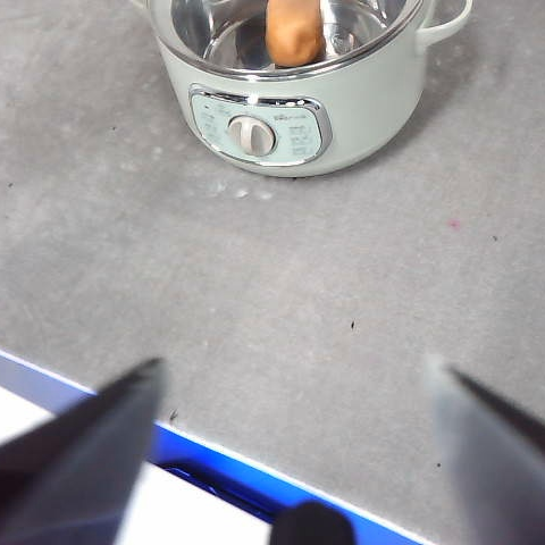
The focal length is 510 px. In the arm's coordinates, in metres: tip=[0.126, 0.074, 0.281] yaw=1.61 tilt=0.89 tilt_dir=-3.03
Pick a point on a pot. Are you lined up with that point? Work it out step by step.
Pot: pixel (310, 119)
Going straight down, the gripper lands at: (336, 493)
Error right in the image ~ -0.012 m
Error up in the image ~ 0.263 m
Image right, in the arm's axes = (cos(yaw), sin(yaw)) = (cos(1.61), sin(1.61)) = (-0.039, 0.999)
Image up, in the arm's axes = (-sin(yaw), cos(yaw)) = (-0.999, -0.039)
Move = error right * image right + error up * image up = -0.012 * (-0.039, 0.999) + 0.263 * (-0.999, -0.039) = (-0.262, -0.022) m
Goal = tip + move = (0.126, 0.074) + (-0.262, -0.022) = (-0.136, 0.052) m
Length of the move = sqrt((-0.262)**2 + (-0.022)**2) = 0.263 m
Lined up (within 0.02 m)? 0.263 >= 0.02, so no
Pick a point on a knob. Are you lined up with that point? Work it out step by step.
Knob: pixel (252, 135)
Going straight down, the gripper lands at: (336, 493)
Error right in the image ~ -0.060 m
Error up in the image ~ 0.260 m
Image right, in the arm's axes = (cos(yaw), sin(yaw)) = (cos(1.61), sin(1.61)) = (-0.039, 0.999)
Image up, in the arm's axes = (-sin(yaw), cos(yaw)) = (-0.999, -0.039)
Move = error right * image right + error up * image up = -0.060 * (-0.039, 0.999) + 0.260 * (-0.999, -0.039) = (-0.257, -0.070) m
Goal = tip + move = (0.126, 0.074) + (-0.257, -0.070) = (-0.131, 0.004) m
Length of the move = sqrt((-0.257)**2 + (-0.070)**2) = 0.266 m
Lined up (within 0.02 m)? 0.266 >= 0.02, so no
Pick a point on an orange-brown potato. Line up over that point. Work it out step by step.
Orange-brown potato: pixel (294, 39)
Going straight down, the gripper lands at: (336, 493)
Error right in the image ~ -0.027 m
Error up in the image ~ 0.364 m
Image right, in the arm's axes = (cos(yaw), sin(yaw)) = (cos(1.61), sin(1.61)) = (-0.039, 0.999)
Image up, in the arm's axes = (-sin(yaw), cos(yaw)) = (-0.999, -0.039)
Move = error right * image right + error up * image up = -0.027 * (-0.039, 0.999) + 0.364 * (-0.999, -0.039) = (-0.363, -0.041) m
Goal = tip + move = (0.126, 0.074) + (-0.363, -0.041) = (-0.237, 0.033) m
Length of the move = sqrt((-0.363)**2 + (-0.041)**2) = 0.365 m
Lined up before moving (within 0.02 m)? 0.365 >= 0.02, so no
